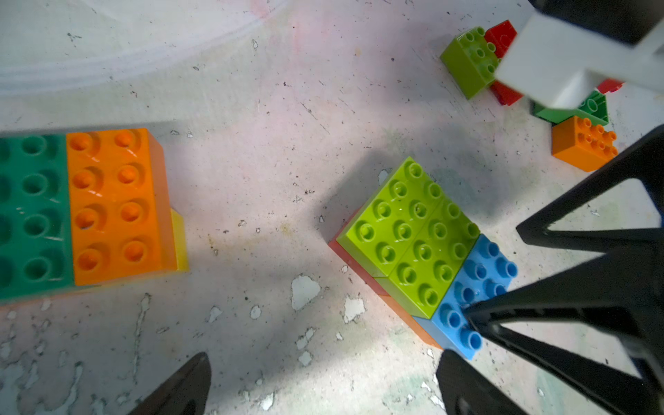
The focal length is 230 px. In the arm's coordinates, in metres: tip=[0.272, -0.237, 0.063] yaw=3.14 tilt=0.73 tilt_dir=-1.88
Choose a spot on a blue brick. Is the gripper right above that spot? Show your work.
Blue brick: at (487, 273)
Spot straight below the gripper: (302, 328)
Offset right in the image ≈ 0.100 m
Offset up in the image ≈ 0.030 m
Image right, in the arm's axes = (cos(yaw), sin(yaw)) = (cos(3.14), sin(3.14)) = (-1.000, 0.002)
Image up, in the arm's axes = (-sin(yaw), cos(yaw)) = (-0.002, -1.000)
Move = offset right × image right + offset up × image up = 0.100 × (-1.000, 0.002) + 0.030 × (-0.002, -1.000) = (-0.100, -0.030) m
New position = tip + move = (0.272, -0.237) + (-0.100, -0.030) = (0.172, -0.267) m
Distance to move = √((-0.100)² + (-0.030)²) = 0.104 m
Lined up (within 0.02 m)? 0.104 ≥ 0.02, so no
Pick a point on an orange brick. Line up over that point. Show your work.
Orange brick: at (123, 242)
Spot straight below the gripper: (302, 328)
Offset right in the image ≈ -0.084 m
Offset up in the image ≈ 0.043 m
Image right, in the arm's axes = (cos(yaw), sin(yaw)) = (cos(3.14), sin(3.14)) = (-1.000, 0.002)
Image up, in the arm's axes = (-sin(yaw), cos(yaw)) = (-0.002, -1.000)
Move = offset right × image right + offset up × image up = -0.084 × (-1.000, 0.002) + 0.043 × (-0.002, -1.000) = (0.084, -0.043) m
New position = tip + move = (0.272, -0.237) + (0.084, -0.043) = (0.356, -0.280) m
Distance to move = √(0.084² + (-0.043)²) = 0.094 m
Lined up already (within 0.02 m)? 0.094 ≥ 0.02, so no
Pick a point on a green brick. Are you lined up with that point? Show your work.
Green brick: at (469, 58)
Spot straight below the gripper: (302, 328)
Offset right in the image ≈ 0.135 m
Offset up in the image ≈ 0.197 m
Image right, in the arm's axes = (cos(yaw), sin(yaw)) = (cos(3.14), sin(3.14)) = (-1.000, 0.002)
Image up, in the arm's axes = (-sin(yaw), cos(yaw)) = (-0.002, -1.000)
Move = offset right × image right + offset up × image up = 0.135 × (-1.000, 0.002) + 0.197 × (-0.002, -1.000) = (-0.135, -0.197) m
New position = tip + move = (0.272, -0.237) + (-0.135, -0.197) = (0.137, -0.434) m
Distance to move = √((-0.135)² + (-0.197)²) = 0.239 m
Lined up (within 0.02 m)? 0.239 ≥ 0.02, so no
